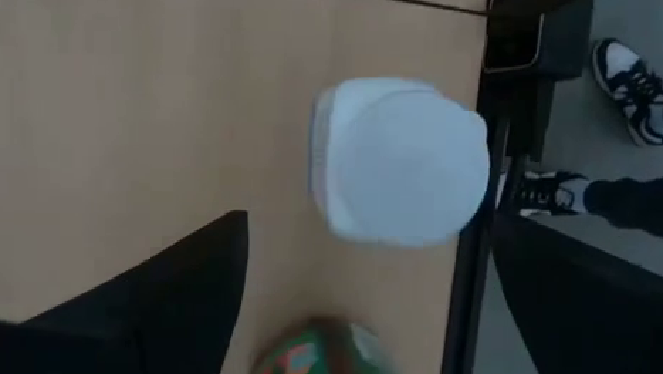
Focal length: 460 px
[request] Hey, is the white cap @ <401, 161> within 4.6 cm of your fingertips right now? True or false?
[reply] True
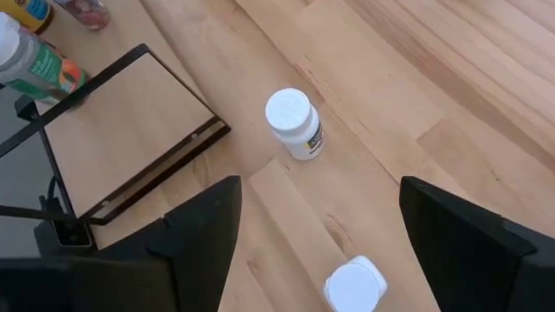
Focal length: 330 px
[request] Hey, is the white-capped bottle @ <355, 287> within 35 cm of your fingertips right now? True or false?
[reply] True
